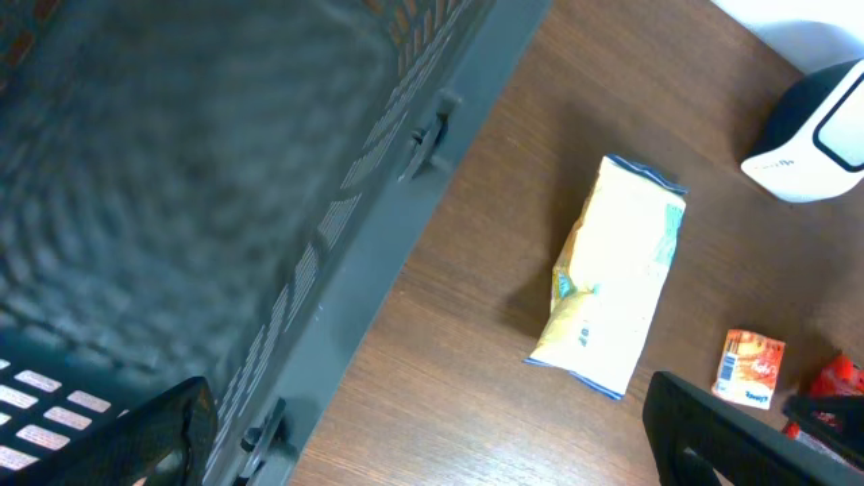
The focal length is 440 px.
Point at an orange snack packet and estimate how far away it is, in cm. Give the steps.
Location: (748, 370)
Opposite edges: (721, 361), (777, 377)
Span in the image = √((777 − 721)² + (377 − 361)²) = 58 px
True span ≈ 5.9 cm
Depth = focal length × true span ÷ span in the image = 440 × 5.9 ÷ 58 = 44.8 cm
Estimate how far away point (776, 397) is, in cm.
49.9
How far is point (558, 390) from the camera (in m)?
0.444
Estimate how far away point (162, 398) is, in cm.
7.9
